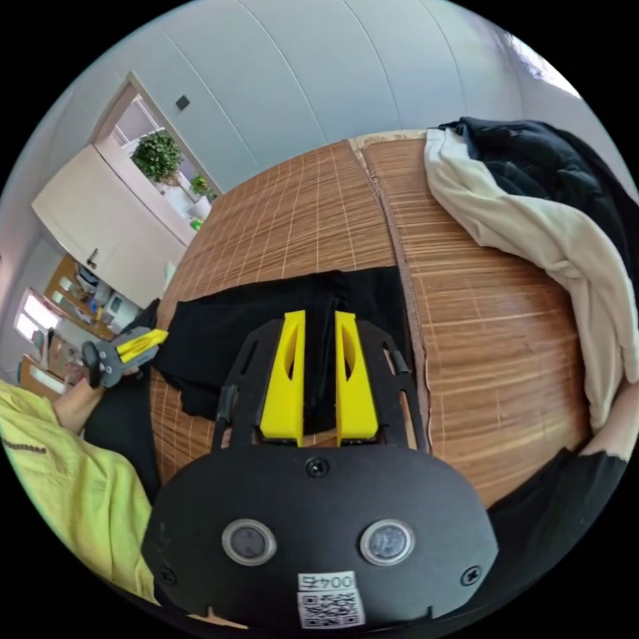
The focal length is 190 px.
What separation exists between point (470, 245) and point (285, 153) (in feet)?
5.00

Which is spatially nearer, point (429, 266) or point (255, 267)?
point (429, 266)

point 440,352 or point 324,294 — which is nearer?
point 440,352

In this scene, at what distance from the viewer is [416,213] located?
296 millimetres

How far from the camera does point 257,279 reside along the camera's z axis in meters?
0.37

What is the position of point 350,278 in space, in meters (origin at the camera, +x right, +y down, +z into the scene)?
(0.041, -0.055, 0.249)

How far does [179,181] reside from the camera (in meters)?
1.90

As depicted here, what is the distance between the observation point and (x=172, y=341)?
38.3 centimetres

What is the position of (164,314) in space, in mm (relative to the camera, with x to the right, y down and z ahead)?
(-510, -19, 510)

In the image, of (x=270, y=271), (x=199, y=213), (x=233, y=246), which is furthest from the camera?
(x=199, y=213)

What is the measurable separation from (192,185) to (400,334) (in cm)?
355.6

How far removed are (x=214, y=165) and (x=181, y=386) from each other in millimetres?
1723

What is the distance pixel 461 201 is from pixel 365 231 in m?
0.18

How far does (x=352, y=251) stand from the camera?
30.8 centimetres

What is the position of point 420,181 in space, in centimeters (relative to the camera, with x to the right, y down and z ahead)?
(23.8, -33.0, 34.6)

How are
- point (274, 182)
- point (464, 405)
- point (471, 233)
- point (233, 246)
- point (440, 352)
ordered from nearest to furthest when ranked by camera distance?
1. point (464, 405)
2. point (440, 352)
3. point (471, 233)
4. point (233, 246)
5. point (274, 182)

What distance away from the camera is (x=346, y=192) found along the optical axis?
417 mm

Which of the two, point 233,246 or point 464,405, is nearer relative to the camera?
point 464,405

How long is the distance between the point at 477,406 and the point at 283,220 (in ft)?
1.74

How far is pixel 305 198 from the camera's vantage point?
480 millimetres

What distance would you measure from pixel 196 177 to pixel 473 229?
3659 mm

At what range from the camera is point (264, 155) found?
1125 millimetres

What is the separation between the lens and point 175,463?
254mm
